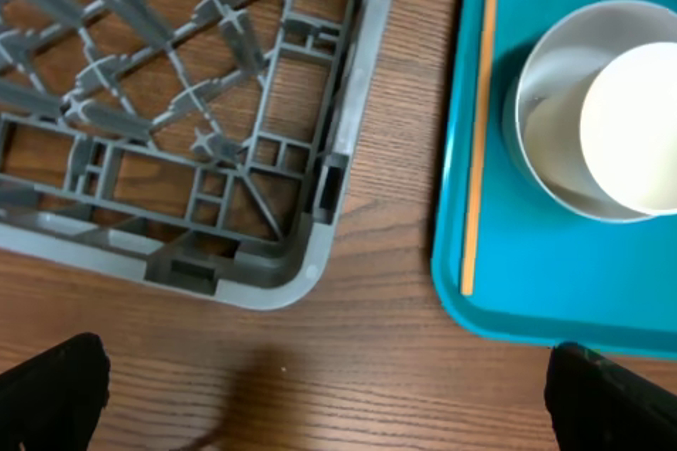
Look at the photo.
Measured horizontally, which side edge of the photo is a longer distance from the pale grey bowl at (548, 109): right or left? left
If I push the thin stick at (477, 139) from its right side, will it move away from the centre or toward the centre of the photo? toward the centre
On a slide of this picture viewed from its reverse side, which way from the thin stick at (477, 139) is the small white cup at (662, 125), right or left? left
